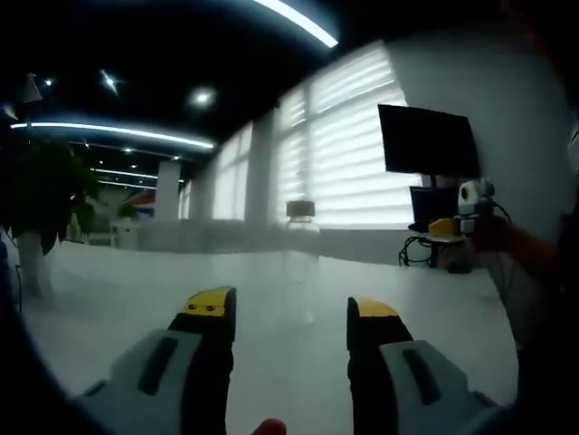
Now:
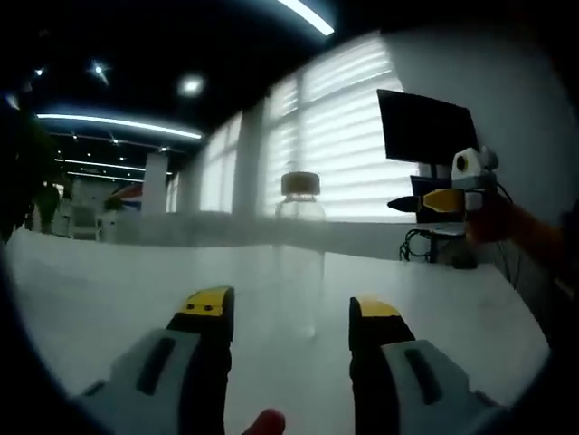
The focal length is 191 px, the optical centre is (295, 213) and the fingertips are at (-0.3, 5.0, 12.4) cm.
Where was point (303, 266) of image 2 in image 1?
[309, 270]
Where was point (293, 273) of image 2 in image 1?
[299, 276]
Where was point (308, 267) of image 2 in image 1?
[311, 272]
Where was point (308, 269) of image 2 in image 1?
[312, 273]
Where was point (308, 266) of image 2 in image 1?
[308, 270]
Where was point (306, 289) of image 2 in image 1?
[308, 292]
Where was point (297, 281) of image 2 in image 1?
[302, 283]
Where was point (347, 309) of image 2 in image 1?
[345, 309]
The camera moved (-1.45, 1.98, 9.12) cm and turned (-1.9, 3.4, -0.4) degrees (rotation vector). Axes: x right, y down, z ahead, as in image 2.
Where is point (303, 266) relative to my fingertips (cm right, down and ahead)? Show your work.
Match in image 1: (309, 270)
Lens distortion: small
Corrected for the turn = (309, 270) rotated by (1.9, -3.4, 0.4) degrees = (297, 263)
Parallax in x = 297 - 303 = -6 px, too small to triangulate
Depth by eye ~ 20.7 cm
Right of the camera ~ 0.9 cm
Down from the camera ~ 5.9 cm
Offset = (right, down, depth) - fingertips = (0.9, 5.9, 20.7) - (-0.3, 5.0, 12.4) = (1.2, 0.9, 8.3) cm
Would closing now pinch that exact spot? no
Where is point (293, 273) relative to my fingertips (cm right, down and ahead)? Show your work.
Match in image 1: (299, 276)
Lens distortion: small
Corrected for the turn = (299, 276) rotated by (1.9, -3.4, 0.4) degrees = (287, 269)
Parallax in x = 287 - 293 = -6 px, too small to triangulate
Depth by eye ~ 20.8 cm
Right of the camera ~ -0.2 cm
Down from the camera ~ 6.7 cm
Offset = (right, down, depth) - fingertips = (-0.2, 6.7, 20.8) - (-0.3, 5.0, 12.4) = (0.1, 1.7, 8.4) cm
Would closing now pinch that exact spot? no
